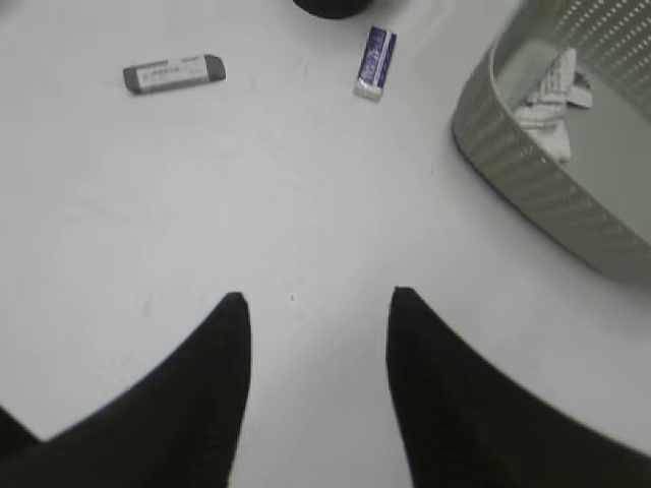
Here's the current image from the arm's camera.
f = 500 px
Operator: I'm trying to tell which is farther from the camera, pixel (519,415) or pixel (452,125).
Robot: pixel (452,125)
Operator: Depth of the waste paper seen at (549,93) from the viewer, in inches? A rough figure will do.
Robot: 14
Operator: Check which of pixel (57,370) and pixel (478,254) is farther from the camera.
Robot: pixel (478,254)
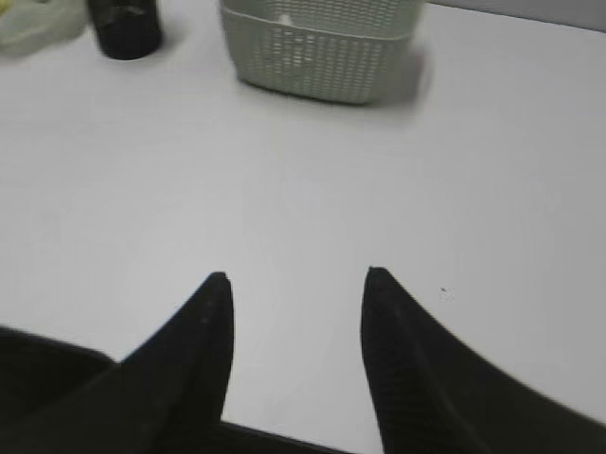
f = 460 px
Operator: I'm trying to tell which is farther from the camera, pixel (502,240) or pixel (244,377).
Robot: pixel (502,240)
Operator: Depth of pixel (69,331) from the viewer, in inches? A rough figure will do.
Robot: 13
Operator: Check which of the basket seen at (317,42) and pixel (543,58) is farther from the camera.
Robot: pixel (543,58)
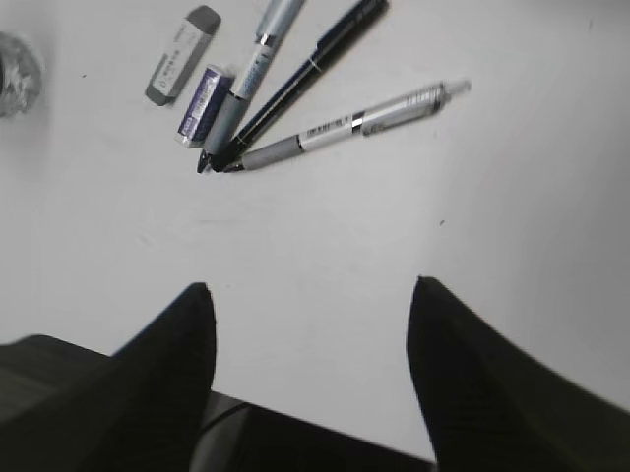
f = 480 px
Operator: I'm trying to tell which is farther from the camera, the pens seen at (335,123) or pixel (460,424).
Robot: pens seen at (335,123)
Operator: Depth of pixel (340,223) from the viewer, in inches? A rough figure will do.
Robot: 11
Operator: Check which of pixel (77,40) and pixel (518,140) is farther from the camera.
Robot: pixel (77,40)
